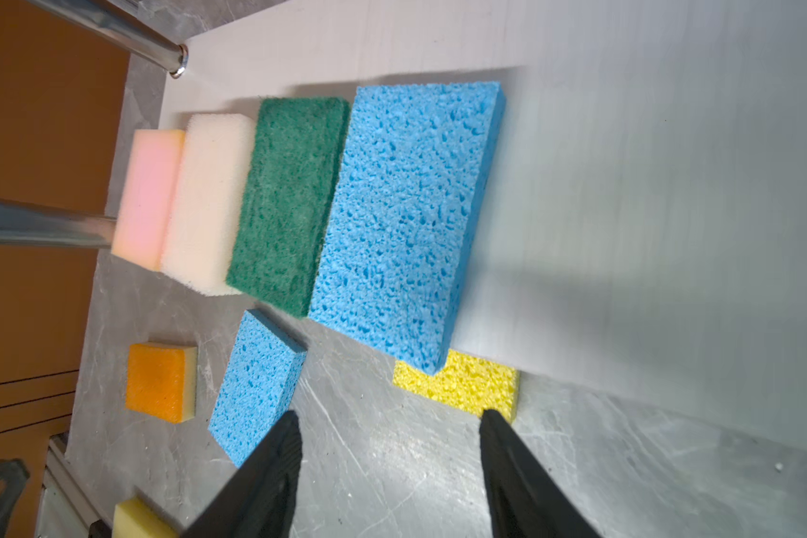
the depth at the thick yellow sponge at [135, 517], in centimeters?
About 35.8 cm from the camera.
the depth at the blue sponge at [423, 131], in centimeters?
About 15.1 cm from the camera.
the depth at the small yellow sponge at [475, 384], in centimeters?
About 19.1 cm from the camera.
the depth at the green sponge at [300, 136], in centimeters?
About 18.5 cm from the camera.
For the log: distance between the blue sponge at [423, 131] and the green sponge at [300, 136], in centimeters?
roughly 7.6 cm
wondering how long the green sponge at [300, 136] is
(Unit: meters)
About 0.113 m, I think.
